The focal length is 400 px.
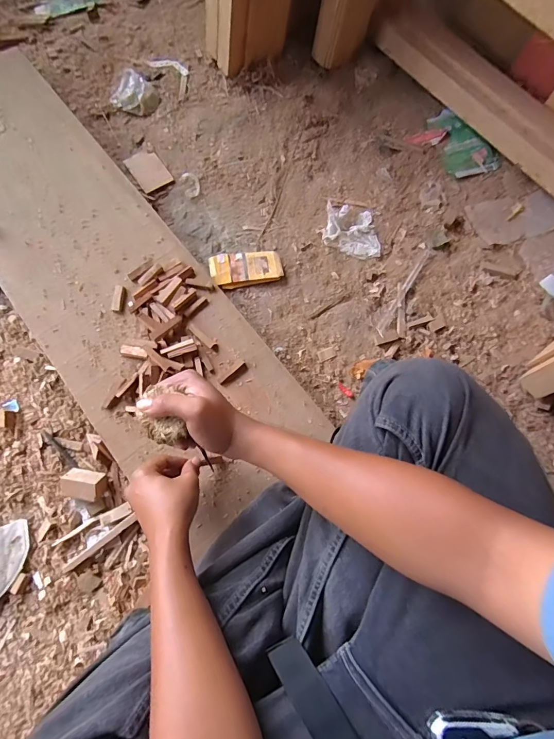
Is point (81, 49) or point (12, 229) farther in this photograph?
point (81, 49)

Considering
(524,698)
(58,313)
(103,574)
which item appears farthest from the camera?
(58,313)

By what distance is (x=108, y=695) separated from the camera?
35.9cm

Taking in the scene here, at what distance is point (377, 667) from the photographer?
13.80 inches

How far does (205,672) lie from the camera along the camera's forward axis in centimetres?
33.7

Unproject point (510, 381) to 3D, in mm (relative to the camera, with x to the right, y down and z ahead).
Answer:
(394, 20, 673)

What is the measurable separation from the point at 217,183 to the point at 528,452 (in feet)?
2.230

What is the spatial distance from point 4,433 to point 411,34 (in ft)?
3.361

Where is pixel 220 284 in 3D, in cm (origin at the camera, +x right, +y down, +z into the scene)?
(-9.7, -14.6, 68.6)

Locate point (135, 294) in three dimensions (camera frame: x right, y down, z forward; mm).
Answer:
(-229, -122, 644)

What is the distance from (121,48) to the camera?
863 millimetres

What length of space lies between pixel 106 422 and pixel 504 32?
3.347ft

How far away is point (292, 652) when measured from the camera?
385 millimetres

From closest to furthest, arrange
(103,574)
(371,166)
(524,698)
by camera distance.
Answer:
1. (524,698)
2. (103,574)
3. (371,166)

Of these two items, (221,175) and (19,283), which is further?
(221,175)

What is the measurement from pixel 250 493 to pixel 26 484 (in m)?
0.352

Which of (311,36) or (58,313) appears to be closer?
(58,313)

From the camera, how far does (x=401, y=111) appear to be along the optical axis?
2.684ft

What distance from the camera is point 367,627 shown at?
364mm

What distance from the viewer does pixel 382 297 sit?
698mm

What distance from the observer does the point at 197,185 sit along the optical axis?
0.766 metres

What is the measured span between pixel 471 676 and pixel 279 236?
0.659m

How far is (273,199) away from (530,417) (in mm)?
590
